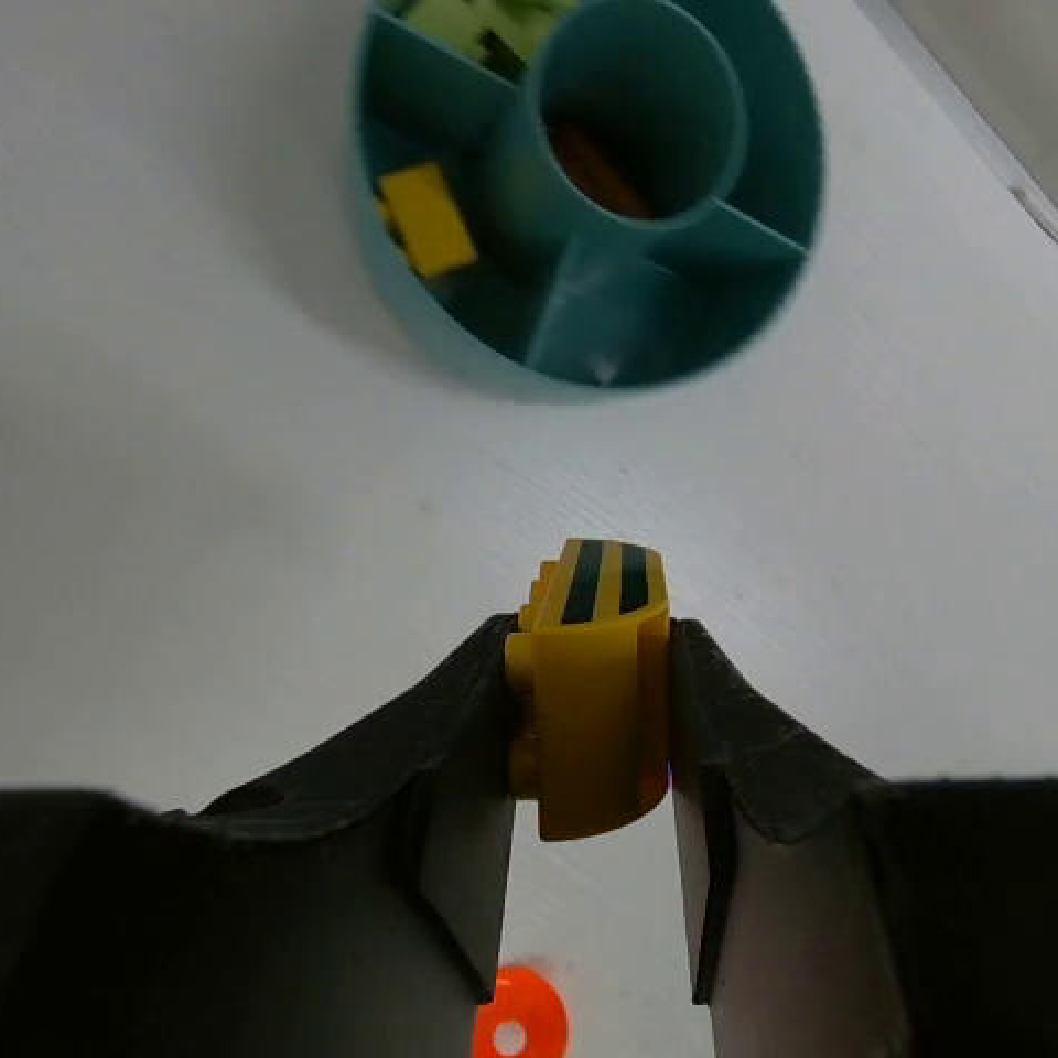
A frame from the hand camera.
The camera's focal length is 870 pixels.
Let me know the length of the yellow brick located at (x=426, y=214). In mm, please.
33
